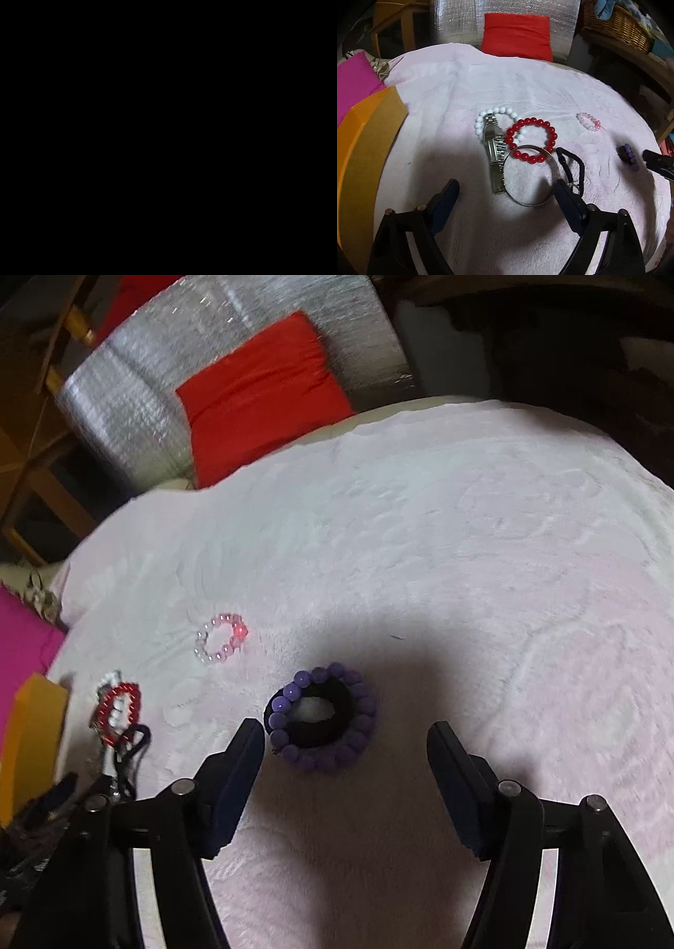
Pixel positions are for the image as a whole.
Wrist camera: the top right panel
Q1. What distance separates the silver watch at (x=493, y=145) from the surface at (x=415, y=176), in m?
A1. Close to 0.099 m.

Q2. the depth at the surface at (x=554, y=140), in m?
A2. Somewhere near 0.157 m.

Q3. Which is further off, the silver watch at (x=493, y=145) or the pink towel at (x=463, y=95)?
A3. The pink towel, by depth.

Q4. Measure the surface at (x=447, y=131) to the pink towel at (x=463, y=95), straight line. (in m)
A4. About 0.090 m apart.

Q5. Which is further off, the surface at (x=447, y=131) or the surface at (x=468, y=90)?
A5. The surface at (x=468, y=90) is farther.

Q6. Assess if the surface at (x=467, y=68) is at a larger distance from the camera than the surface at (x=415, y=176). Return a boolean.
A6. true

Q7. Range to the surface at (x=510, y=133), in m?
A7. Estimated at 0.150 m.

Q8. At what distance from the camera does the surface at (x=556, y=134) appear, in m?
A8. About 0.154 m from the camera.

